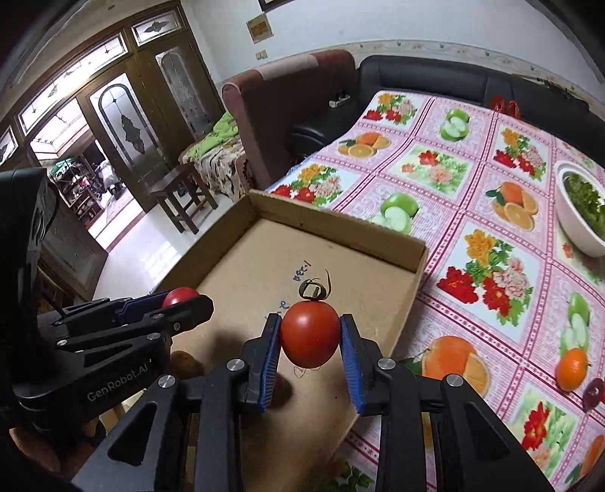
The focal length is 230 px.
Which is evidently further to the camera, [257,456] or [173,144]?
[173,144]

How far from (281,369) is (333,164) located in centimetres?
27.9

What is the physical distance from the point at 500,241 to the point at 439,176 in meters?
0.120

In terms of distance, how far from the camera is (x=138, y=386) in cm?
6.4

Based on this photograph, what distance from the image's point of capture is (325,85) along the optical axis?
45.86 inches

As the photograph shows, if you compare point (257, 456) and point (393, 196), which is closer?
point (257, 456)

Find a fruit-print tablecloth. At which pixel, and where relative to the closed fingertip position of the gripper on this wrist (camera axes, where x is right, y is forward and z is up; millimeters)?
[472, 181], offset (213, 107, 139)

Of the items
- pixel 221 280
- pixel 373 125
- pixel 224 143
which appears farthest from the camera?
pixel 224 143

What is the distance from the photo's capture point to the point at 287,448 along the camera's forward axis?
12.4 cm

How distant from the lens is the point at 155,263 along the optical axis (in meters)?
1.640

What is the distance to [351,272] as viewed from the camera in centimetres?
20.3

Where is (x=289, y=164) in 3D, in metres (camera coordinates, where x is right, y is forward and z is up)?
(-0.115, 1.338, 0.588)

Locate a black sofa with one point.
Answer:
(435, 76)

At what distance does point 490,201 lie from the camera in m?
0.212

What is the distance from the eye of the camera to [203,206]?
1.909 m

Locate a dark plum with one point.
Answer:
(593, 390)

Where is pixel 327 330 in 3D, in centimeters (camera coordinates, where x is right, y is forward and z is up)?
(0.9, 10.4, -3.2)

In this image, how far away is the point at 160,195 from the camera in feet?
4.723

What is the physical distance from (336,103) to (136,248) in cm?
223.2

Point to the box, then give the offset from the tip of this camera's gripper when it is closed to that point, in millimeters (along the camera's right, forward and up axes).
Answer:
[332, 223], offset (21, 82, 70)

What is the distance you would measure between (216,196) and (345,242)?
6.628 feet
